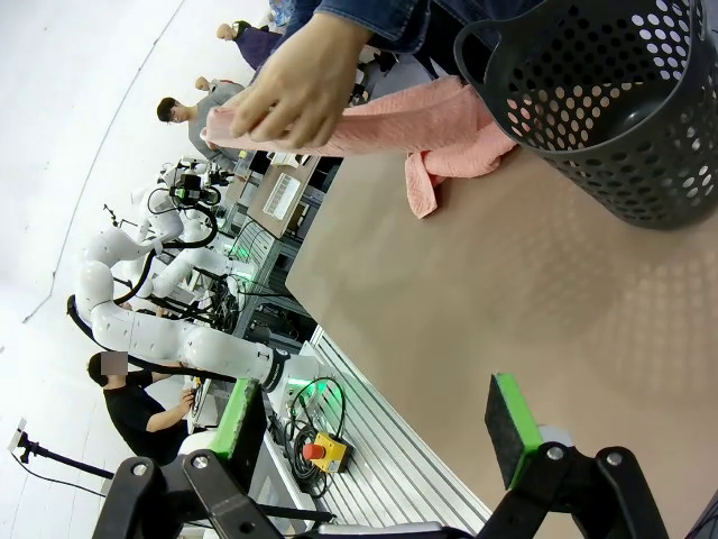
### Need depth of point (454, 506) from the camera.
Maybe 24.1 inches.

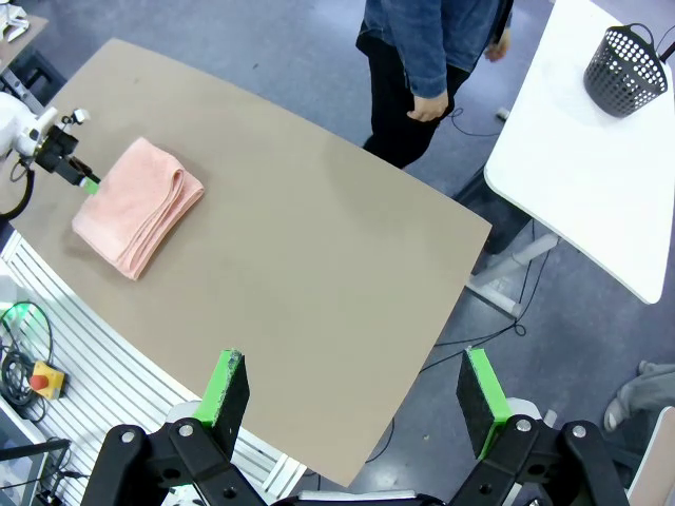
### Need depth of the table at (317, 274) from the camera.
Maybe 28.4 inches.

